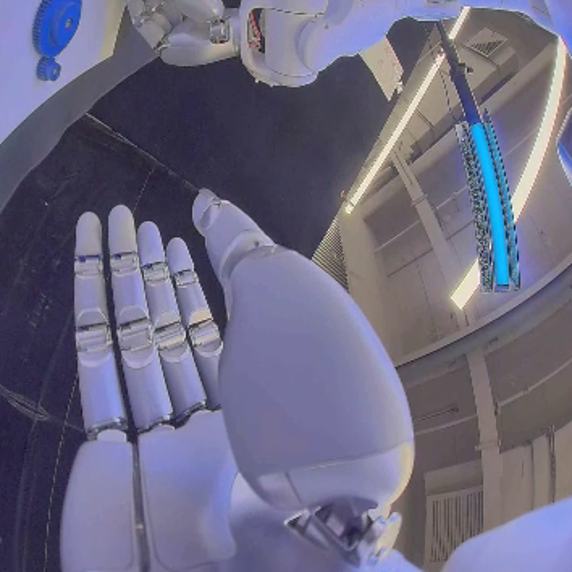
far object the spot at pixel 99,125 vs the spot at pixel 317,186:
the spot at pixel 317,186
the spot at pixel 375,217 camera range:
277.0 centimetres
the spot at pixel 424,453 → the spot at pixel 70,372 length:
244.7 centimetres
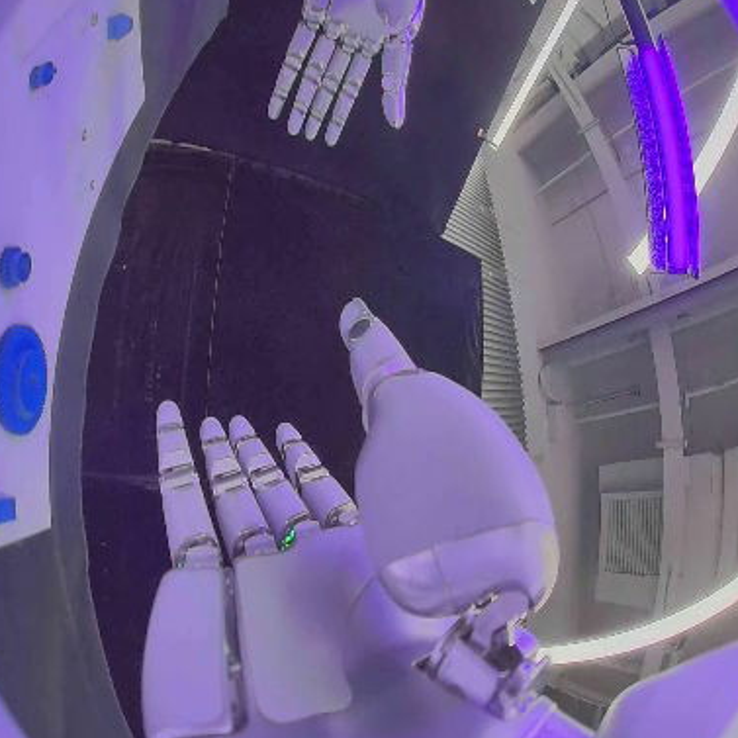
far object the spot at pixel 462,149 vs the spot at pixel 588,431:
the spot at pixel 588,431
the spot at pixel 605,351 camera range:
148.0 centimetres
the spot at pixel 367,171 → the spot at pixel 280,251 length:
41.1 centimetres
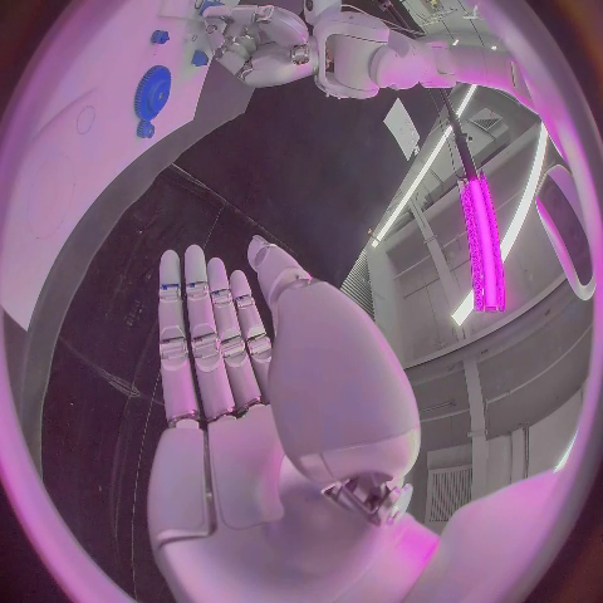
far object the spot at pixel 392,167 vs the spot at pixel 442,364:
the spot at pixel 442,364
the spot at pixel 243,168 camera range:
77.1 centimetres
the spot at pixel 442,364 → the spot at pixel 411,359 length:
60.9 centimetres
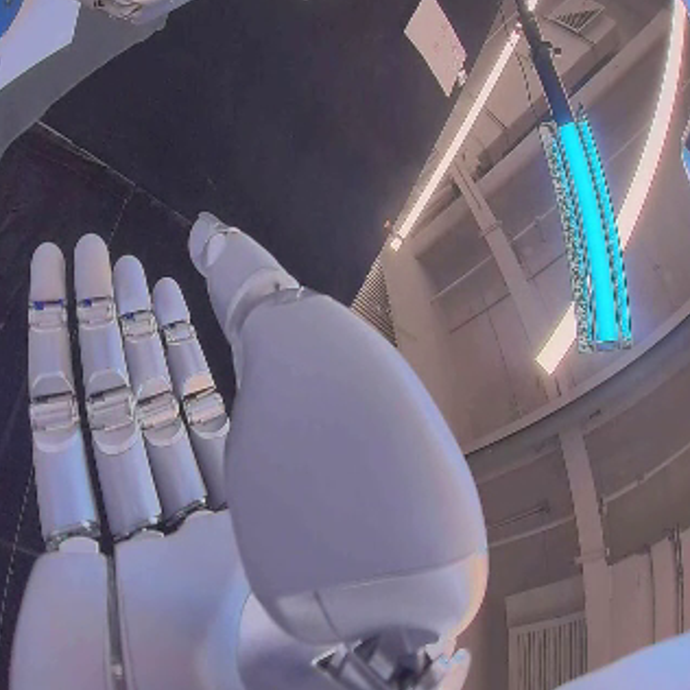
far object the spot at pixel 446,280 vs the spot at pixel 418,337:
the spot at pixel 446,280
the spot at pixel 175,92 camera range:
62.8 centimetres
the spot at pixel 175,92 → the spot at pixel 407,260 length:
234.6 centimetres
